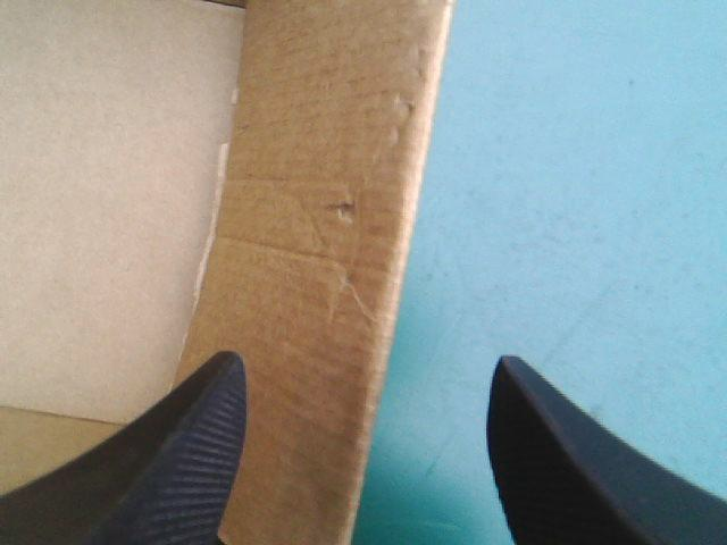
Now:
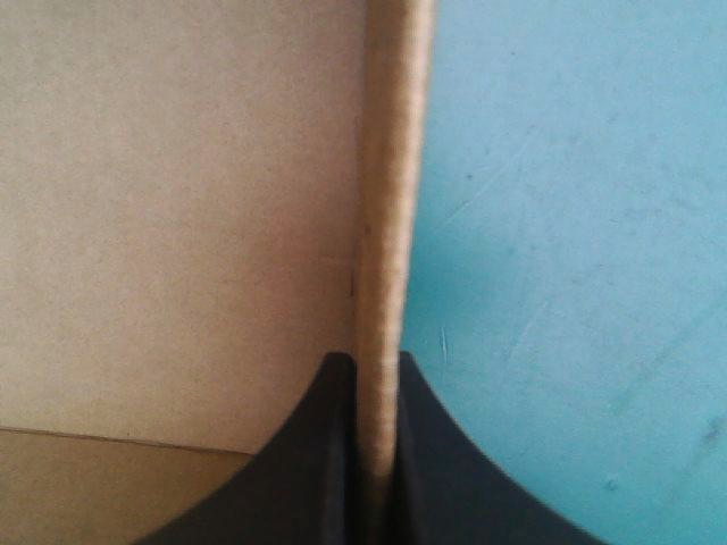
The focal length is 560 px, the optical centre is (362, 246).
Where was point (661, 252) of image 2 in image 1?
[540, 275]
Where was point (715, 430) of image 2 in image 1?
[596, 418]
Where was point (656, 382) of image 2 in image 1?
[546, 378]
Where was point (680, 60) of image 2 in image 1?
[540, 137]
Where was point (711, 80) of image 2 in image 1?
[563, 150]
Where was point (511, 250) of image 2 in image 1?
[430, 276]
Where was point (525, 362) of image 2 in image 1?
[445, 365]
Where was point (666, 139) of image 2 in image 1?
[535, 192]
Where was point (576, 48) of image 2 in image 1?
[467, 128]
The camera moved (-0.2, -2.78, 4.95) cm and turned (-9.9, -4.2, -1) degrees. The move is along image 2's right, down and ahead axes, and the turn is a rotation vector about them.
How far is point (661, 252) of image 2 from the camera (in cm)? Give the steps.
Match in image 1: (540, 275)
Lens distortion: small
With the camera's turn undone = (540, 275) rotated by (9.9, 4.2, 1) degrees = (588, 181)
Shift in x = 588 - 661 = -73 px
Pixels from centre = 588 - 362 = 226 px
Depth = (focal length * move right - pixels from centre * move ahead) / shift = (560 * (-0.2) - 226 * 4.95) / (-73) = (-112 - 1118.7) / (-73) = -1230.7 / (-73) = 16.9 cm
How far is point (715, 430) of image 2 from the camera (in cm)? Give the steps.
Match in image 1: (596, 418)
Lens distortion: small
With the camera's turn undone = (596, 418) rotated by (9.9, 4.2, 1) degrees = (634, 325)
Shift in y = 325 - 430 = -105 px
Pixels from centre = 325 - 246 = 79 px
Depth = (focal length * move down - pixels from centre * move ahead) / shift = (560 * (-2.78) - 79 * 4.95) / (-105) = (-1556.8 - 391.05) / (-105) = -1947.85 / (-105) = 18.6 cm
